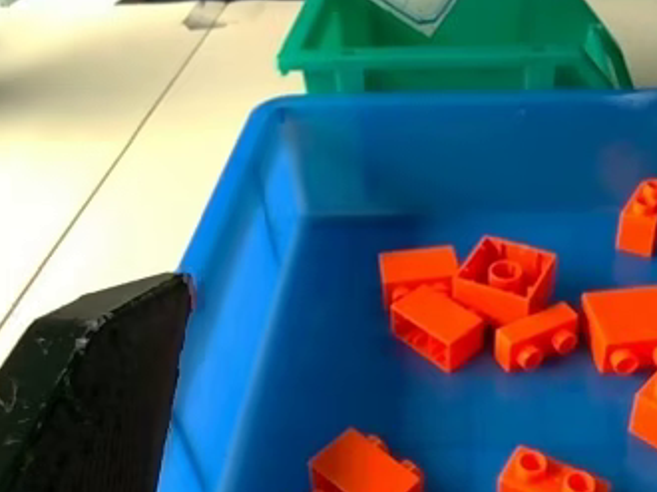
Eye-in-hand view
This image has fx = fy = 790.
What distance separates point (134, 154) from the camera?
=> about 0.438 m
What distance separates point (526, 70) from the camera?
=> about 0.320 m
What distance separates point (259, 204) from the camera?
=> about 0.300 m
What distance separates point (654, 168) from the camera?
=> about 0.327 m
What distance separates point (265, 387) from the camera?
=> about 0.273 m
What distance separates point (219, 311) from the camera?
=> about 0.250 m
